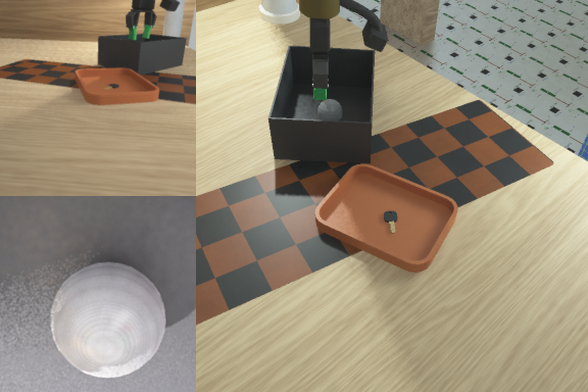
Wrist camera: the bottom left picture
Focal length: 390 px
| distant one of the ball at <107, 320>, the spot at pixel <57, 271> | spot at pixel <57, 271> |
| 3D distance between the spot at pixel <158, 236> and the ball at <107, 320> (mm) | 48 |
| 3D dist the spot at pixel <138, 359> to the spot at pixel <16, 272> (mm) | 66 |
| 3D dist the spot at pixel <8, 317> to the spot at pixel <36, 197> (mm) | 54 |
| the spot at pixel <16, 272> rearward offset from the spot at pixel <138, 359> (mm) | 32 |
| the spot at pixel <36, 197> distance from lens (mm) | 152 |
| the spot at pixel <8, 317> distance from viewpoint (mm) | 173 |
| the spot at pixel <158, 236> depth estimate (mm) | 154 |
